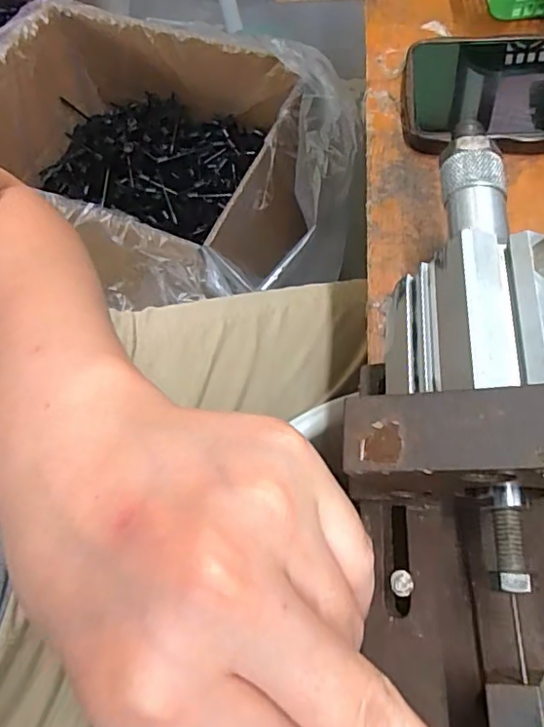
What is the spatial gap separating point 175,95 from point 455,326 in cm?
82.9

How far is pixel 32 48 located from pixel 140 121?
0.568ft

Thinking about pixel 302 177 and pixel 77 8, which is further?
pixel 77 8

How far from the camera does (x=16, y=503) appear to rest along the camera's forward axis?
0.159 metres

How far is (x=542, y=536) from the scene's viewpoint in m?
0.183

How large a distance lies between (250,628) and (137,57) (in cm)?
87.8

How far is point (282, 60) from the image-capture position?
2.183 feet

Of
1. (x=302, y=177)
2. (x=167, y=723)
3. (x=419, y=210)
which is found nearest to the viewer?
(x=167, y=723)

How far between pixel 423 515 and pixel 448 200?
0.373ft

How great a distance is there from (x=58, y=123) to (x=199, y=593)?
945 millimetres

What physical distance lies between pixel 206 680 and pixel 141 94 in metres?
0.950

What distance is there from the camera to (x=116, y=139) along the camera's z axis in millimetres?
834

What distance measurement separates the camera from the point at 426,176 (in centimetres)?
27.8

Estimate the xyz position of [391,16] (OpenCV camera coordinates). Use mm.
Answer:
(79, -228, 325)

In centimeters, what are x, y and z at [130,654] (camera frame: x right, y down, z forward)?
(-2.4, 5.0, 11.5)

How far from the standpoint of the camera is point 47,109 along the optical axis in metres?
0.866

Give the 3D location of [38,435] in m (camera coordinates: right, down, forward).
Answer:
(-0.062, 0.016, 0.166)

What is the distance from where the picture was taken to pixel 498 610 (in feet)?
0.599

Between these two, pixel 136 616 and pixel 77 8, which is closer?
pixel 136 616

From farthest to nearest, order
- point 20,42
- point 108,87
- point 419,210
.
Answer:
point 108,87 → point 20,42 → point 419,210

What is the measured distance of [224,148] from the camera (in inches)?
32.06

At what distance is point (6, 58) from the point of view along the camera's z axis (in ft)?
2.512
